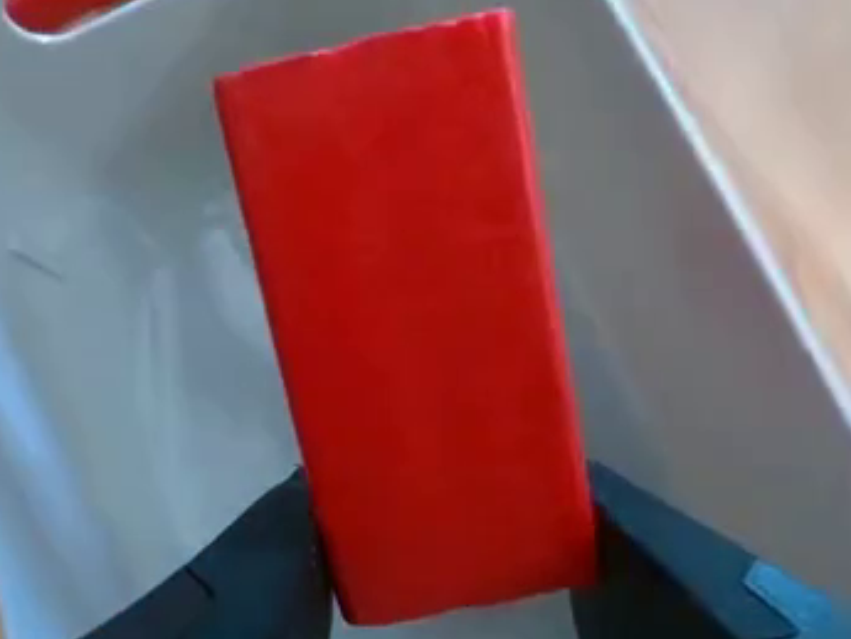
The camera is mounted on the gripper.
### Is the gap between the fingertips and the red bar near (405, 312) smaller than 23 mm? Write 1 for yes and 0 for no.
0

